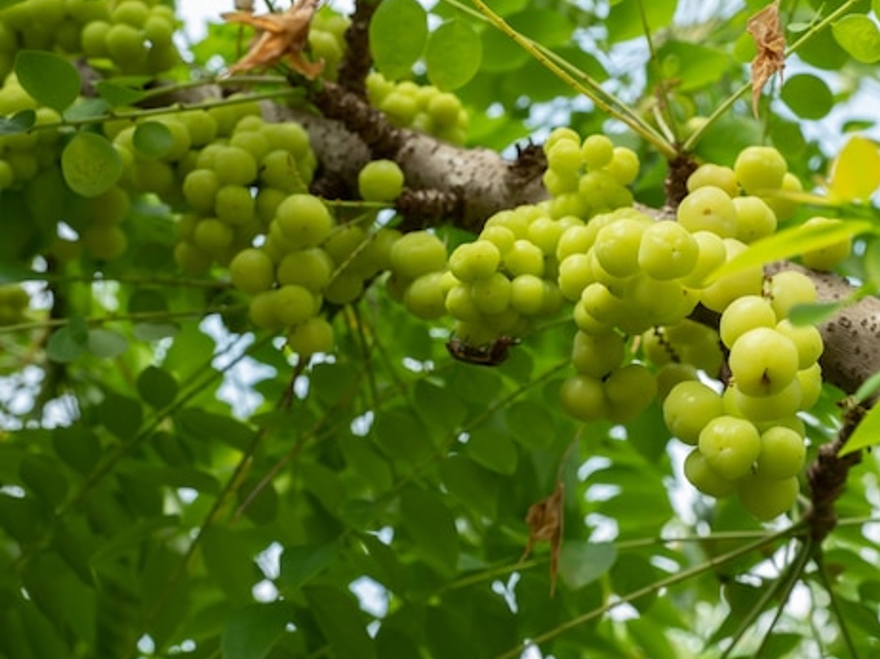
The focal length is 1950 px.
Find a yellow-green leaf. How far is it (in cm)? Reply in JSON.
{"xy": [791, 244], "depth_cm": 54.6}
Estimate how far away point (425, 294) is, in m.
0.79
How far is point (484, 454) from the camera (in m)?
0.87
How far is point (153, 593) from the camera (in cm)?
86.8
